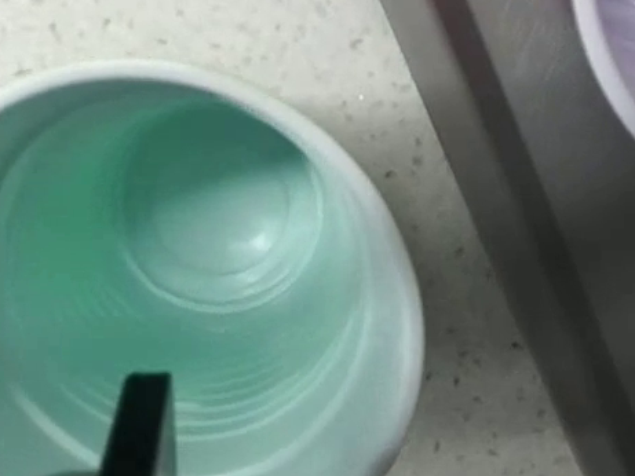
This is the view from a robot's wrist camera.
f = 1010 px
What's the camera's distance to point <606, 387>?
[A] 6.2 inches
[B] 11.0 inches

B

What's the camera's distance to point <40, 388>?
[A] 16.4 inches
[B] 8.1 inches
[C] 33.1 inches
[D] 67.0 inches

B

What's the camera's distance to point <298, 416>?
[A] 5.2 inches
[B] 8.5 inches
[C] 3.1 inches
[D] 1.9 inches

B

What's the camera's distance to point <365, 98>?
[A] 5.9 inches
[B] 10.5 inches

B

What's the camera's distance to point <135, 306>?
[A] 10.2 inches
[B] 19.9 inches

A

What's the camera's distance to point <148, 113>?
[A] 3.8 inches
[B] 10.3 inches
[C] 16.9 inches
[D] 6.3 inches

B

